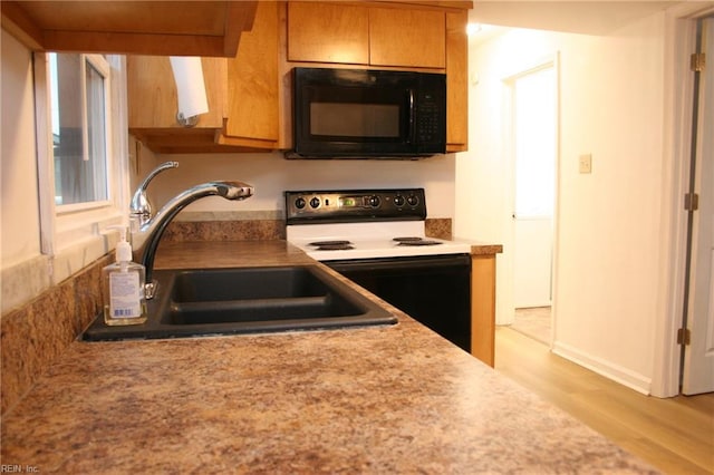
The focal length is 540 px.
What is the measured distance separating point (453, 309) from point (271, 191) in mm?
1098

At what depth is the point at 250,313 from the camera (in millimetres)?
1165

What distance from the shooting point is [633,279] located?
2.93 meters

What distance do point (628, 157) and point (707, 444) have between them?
1.45m

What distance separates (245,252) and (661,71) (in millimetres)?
2231

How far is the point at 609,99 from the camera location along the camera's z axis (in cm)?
304

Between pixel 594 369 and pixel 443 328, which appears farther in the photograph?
pixel 594 369

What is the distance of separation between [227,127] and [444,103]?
108 centimetres

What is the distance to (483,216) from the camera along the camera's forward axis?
4.24 metres

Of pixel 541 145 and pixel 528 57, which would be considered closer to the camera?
pixel 528 57

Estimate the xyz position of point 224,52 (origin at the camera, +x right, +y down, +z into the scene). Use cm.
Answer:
(-19, -26, 77)

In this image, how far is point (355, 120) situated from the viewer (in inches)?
99.0

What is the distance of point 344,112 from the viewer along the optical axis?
2.50 meters

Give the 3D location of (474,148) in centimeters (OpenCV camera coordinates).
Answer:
(91, -69, 420)

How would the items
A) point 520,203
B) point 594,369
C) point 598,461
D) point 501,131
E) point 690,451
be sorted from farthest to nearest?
point 520,203 > point 501,131 > point 594,369 > point 690,451 > point 598,461

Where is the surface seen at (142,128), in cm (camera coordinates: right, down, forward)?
(-75, -38, 189)

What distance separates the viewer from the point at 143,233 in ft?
3.70

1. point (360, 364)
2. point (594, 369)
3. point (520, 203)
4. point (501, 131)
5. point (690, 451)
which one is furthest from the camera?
point (520, 203)

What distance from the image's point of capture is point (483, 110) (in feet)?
13.8

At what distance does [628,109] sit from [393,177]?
132 centimetres

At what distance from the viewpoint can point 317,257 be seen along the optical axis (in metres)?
2.15

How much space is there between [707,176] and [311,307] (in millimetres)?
2438

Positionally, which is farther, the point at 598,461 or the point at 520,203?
the point at 520,203
